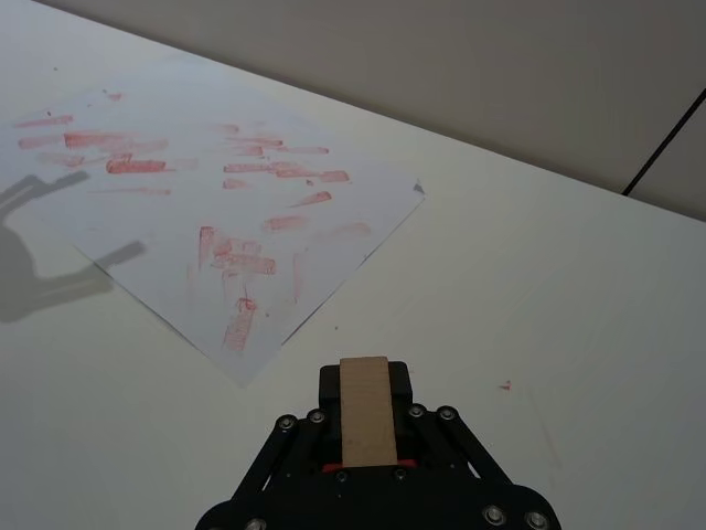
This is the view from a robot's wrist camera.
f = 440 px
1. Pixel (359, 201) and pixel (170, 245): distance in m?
0.139 metres
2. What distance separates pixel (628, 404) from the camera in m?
0.253 metres
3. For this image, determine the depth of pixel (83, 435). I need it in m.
0.212 metres
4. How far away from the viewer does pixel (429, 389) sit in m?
0.246 metres
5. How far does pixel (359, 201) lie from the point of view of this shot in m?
0.333 metres
